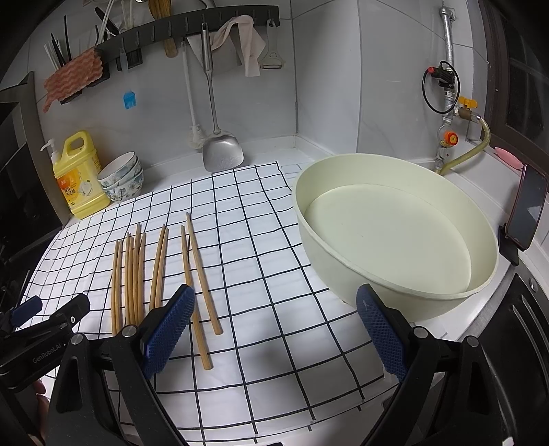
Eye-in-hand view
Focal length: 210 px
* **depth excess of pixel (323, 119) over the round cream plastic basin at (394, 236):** 16.7 centimeters
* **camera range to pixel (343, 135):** 38.0 centimeters
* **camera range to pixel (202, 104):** 43.2 centimeters
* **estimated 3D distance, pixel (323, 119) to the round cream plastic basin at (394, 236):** 32.1 centimeters
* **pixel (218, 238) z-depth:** 30.6 centimeters
